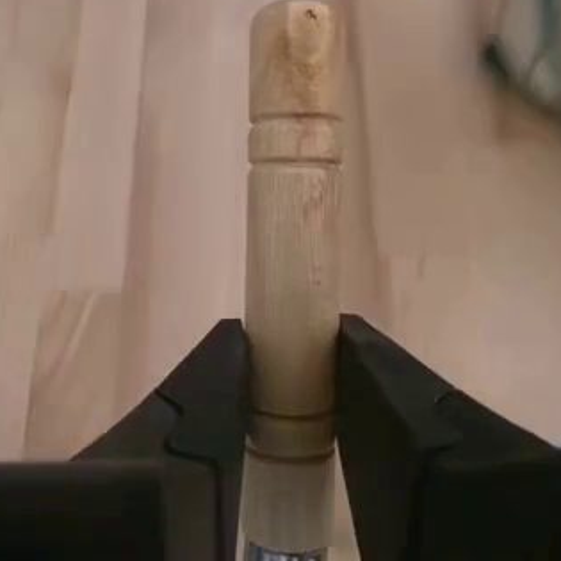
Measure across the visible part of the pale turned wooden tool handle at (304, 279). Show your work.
True size ≈ 1.6 cm
Edges: (245, 278), (338, 281)
Size in pixels = √((338 − 245)² + (281 − 278)²) = 93 px
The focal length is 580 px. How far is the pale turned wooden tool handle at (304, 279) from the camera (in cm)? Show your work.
Depth = focal length × true size ÷ size in pixels = 580 × 1.6 ÷ 93 = 10.0 cm
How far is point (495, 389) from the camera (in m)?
0.28
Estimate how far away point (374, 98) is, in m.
0.34
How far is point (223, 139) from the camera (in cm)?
34.5
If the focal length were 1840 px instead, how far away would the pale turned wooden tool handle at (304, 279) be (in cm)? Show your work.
Depth = focal length × true size ÷ size in pixels = 1840 × 1.6 ÷ 93 = 31.7 cm
